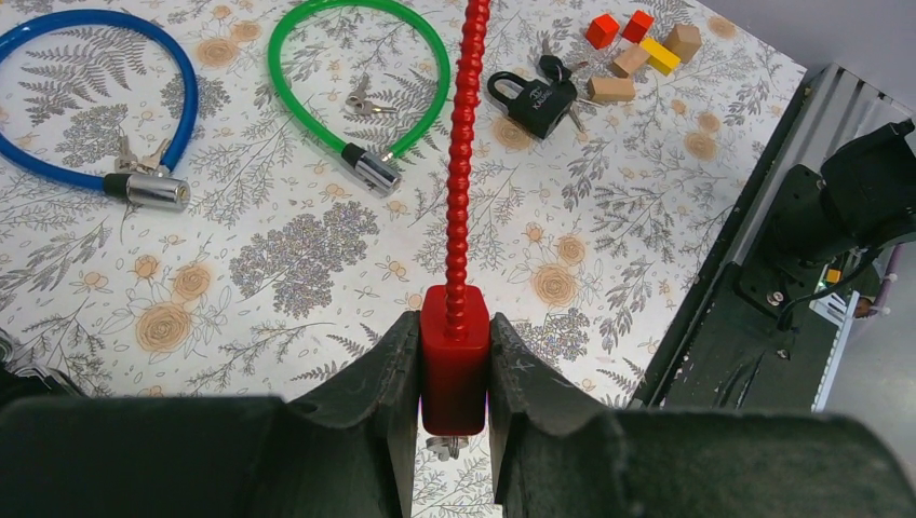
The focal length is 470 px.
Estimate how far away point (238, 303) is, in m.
0.375
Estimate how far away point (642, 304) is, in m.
0.432
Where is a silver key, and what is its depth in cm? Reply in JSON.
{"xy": [367, 108], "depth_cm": 46.9}
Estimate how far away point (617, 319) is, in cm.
42.3
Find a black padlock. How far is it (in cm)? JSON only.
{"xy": [539, 107], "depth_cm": 47.3}
